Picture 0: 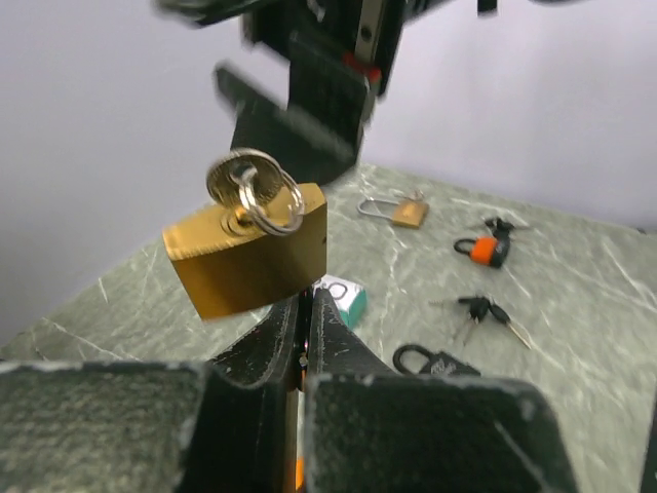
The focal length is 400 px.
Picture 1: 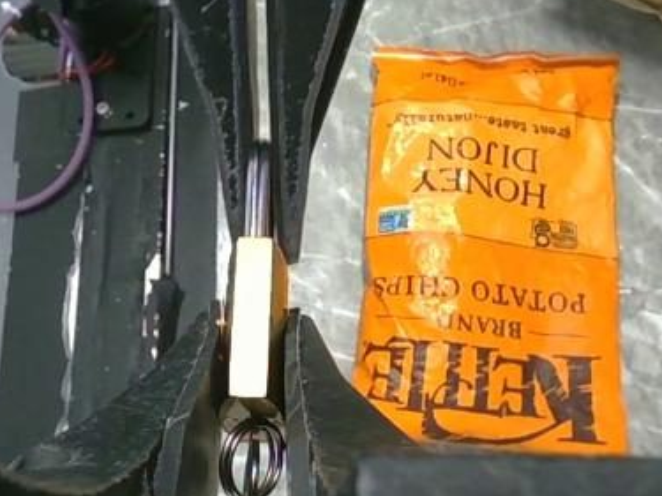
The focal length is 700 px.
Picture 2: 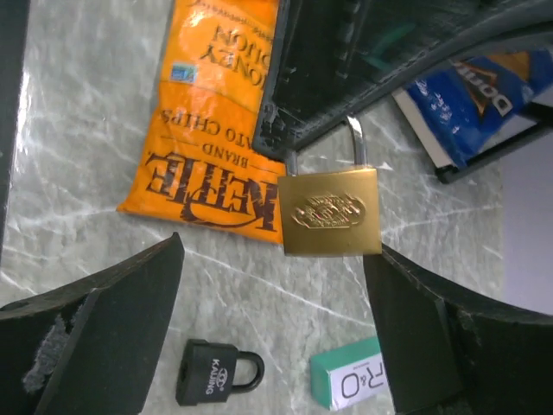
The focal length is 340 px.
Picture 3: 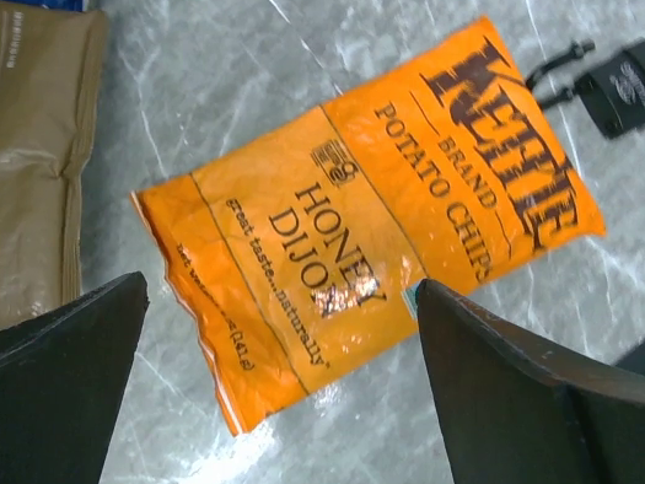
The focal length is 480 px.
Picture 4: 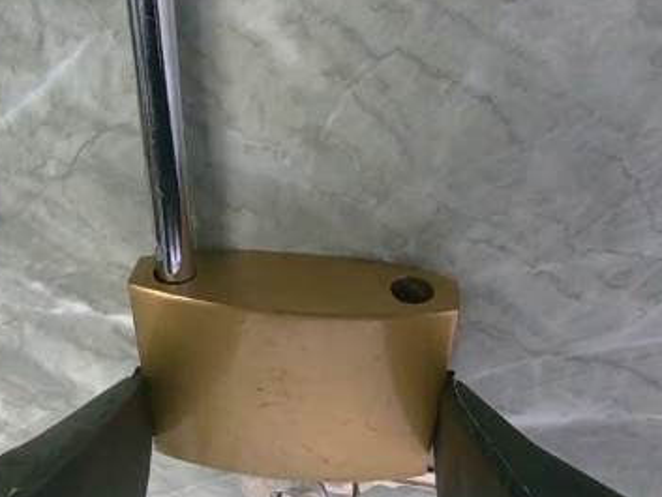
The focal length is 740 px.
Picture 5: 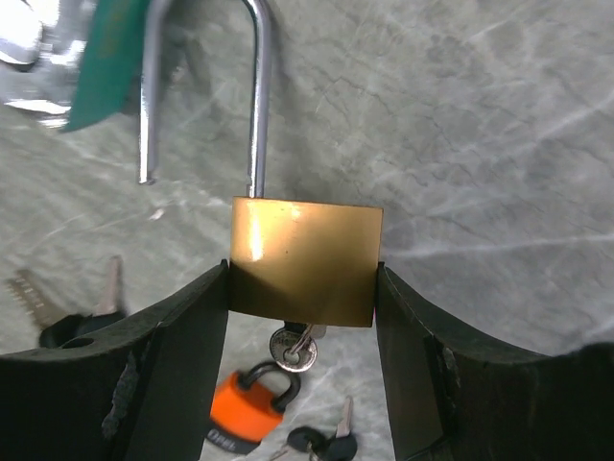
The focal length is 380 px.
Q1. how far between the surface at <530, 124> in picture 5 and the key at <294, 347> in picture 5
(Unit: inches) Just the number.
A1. 5.1

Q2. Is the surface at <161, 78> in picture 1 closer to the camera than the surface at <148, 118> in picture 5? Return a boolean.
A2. False

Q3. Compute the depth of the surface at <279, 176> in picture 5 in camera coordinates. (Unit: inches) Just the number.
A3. 6.7

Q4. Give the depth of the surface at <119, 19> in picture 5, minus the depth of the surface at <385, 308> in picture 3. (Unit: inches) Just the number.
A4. -6.9

